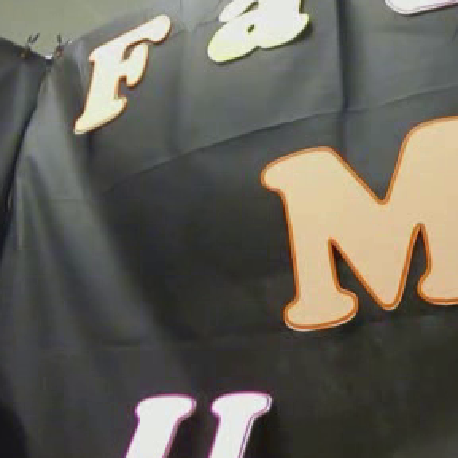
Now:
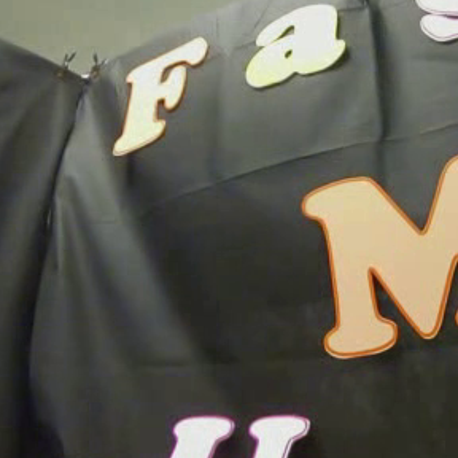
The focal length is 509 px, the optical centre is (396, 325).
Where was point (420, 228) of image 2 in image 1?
[381, 197]
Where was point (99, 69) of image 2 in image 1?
[62, 49]
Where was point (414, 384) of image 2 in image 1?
[375, 357]
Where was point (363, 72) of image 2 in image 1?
[326, 44]
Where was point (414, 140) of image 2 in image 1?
[376, 111]
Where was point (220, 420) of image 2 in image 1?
[182, 399]
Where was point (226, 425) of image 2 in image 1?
[188, 403]
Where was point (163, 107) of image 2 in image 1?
[124, 84]
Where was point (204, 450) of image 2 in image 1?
[166, 430]
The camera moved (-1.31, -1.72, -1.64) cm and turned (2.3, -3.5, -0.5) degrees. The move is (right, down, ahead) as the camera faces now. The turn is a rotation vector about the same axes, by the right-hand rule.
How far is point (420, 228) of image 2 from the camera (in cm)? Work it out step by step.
Same point in image 1: (381, 197)
Lens distortion: too large to triangulate
Estimated depth ≈ 80.5 cm
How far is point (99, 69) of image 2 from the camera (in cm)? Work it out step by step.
Same point in image 1: (62, 49)
Lens distortion: too large to triangulate
Estimated depth ≈ 129.4 cm
